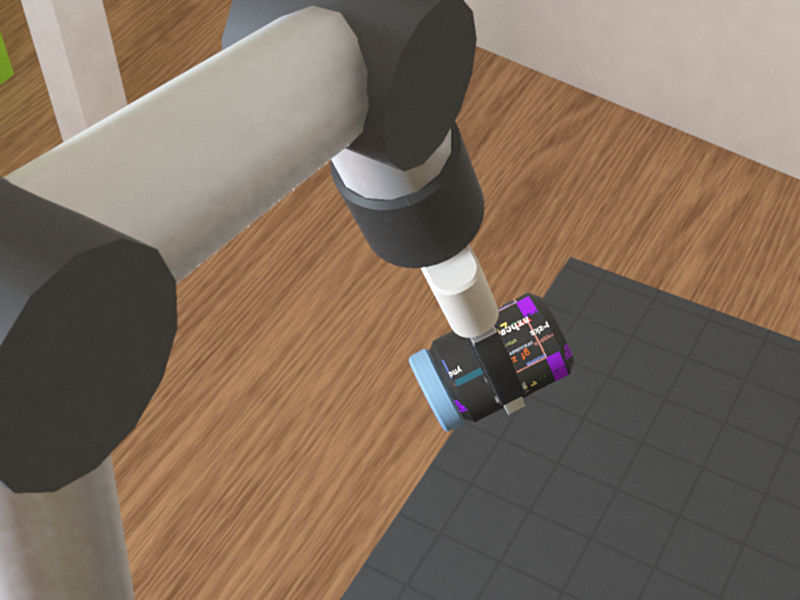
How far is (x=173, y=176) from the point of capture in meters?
0.380

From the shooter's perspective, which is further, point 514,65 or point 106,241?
point 514,65

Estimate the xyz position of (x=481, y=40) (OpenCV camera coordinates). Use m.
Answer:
(0.212, -0.674, 3.093)

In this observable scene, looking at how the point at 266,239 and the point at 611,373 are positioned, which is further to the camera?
the point at 266,239

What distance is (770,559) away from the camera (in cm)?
102.1

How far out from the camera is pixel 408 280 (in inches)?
99.96

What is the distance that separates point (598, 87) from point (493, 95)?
0.849ft

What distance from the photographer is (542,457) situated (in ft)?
3.611

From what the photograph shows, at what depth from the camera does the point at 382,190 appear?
1.846ft

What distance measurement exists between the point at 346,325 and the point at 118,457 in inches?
20.86

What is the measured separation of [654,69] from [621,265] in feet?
1.774

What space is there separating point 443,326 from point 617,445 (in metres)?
1.346

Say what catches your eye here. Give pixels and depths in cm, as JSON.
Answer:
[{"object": "jar", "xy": [463, 376], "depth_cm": 75.9}]

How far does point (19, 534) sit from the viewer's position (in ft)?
1.207

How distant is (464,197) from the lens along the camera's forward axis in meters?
0.591

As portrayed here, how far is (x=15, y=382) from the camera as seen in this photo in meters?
0.306

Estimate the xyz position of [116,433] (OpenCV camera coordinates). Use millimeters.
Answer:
(-85, 40, 355)

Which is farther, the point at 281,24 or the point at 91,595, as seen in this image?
the point at 281,24
